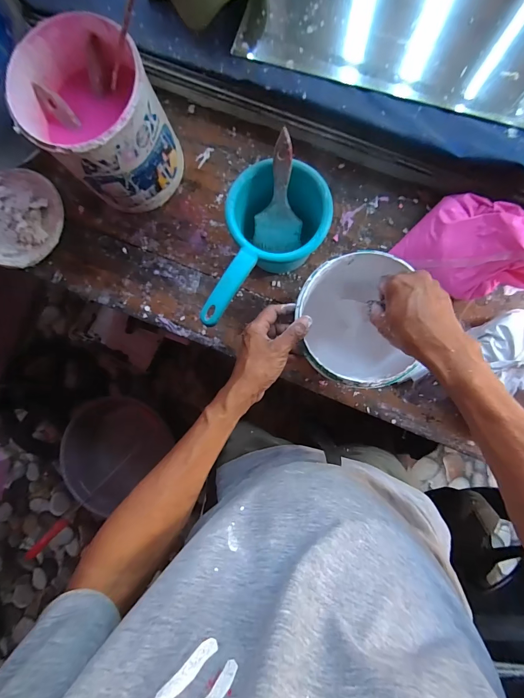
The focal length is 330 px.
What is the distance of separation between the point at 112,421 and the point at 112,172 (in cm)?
107.9

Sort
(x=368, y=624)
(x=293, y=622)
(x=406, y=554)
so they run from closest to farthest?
(x=293, y=622), (x=368, y=624), (x=406, y=554)

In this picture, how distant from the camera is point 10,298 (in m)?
1.305

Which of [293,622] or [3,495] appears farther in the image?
[3,495]

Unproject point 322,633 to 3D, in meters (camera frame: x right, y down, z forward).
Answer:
(0.039, 0.187, 0.215)

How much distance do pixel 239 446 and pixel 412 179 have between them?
549 mm

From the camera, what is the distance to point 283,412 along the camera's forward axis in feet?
4.523

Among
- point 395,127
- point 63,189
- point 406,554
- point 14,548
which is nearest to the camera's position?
point 406,554

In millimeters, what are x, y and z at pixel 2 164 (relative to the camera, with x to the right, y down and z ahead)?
(-487, -347, 615)

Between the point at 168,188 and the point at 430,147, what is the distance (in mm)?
431

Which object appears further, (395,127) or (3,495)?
(3,495)

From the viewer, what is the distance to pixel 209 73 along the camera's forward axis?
55.4cm

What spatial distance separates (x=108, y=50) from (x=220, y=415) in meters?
0.528

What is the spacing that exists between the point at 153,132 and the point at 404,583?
61.5 cm

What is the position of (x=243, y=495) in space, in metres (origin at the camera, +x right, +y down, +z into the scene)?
(-0.020, 0.152, 0.339)

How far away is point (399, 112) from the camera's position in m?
0.530

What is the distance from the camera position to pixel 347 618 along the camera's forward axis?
227mm

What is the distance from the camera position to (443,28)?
32.51 inches

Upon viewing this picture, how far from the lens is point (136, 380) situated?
1.363m

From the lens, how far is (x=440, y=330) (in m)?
0.310

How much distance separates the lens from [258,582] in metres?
0.244

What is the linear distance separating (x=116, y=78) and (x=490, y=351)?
2.205ft
